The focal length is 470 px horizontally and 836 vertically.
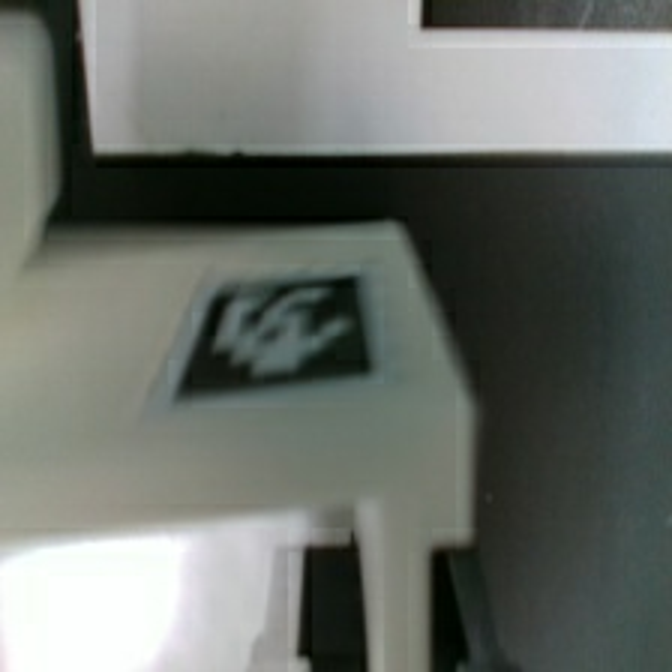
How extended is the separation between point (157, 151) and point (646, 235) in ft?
0.28

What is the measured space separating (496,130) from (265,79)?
0.04m

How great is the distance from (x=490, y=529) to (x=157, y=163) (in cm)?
7.3

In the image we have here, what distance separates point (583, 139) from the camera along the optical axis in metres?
0.08

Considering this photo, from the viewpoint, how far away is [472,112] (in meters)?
0.08

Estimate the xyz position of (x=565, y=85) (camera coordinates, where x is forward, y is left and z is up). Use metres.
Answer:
(0.079, -0.037, 0.023)

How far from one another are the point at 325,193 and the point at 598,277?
0.05 meters

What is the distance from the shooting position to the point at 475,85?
7.9cm

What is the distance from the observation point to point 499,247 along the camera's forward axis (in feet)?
0.28

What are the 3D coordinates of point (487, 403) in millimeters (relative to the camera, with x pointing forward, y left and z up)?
(90, -28, -8)

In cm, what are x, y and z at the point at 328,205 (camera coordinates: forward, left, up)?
(8.1, 0.2, 1.2)

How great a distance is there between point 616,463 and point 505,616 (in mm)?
28

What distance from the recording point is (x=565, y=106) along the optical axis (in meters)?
0.08

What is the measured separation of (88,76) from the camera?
0.248 feet

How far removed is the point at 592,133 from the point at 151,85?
0.241 feet

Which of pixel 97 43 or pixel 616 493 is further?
pixel 616 493

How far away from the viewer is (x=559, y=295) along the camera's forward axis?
86 mm

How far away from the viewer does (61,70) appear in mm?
76

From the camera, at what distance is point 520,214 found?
3.27 inches
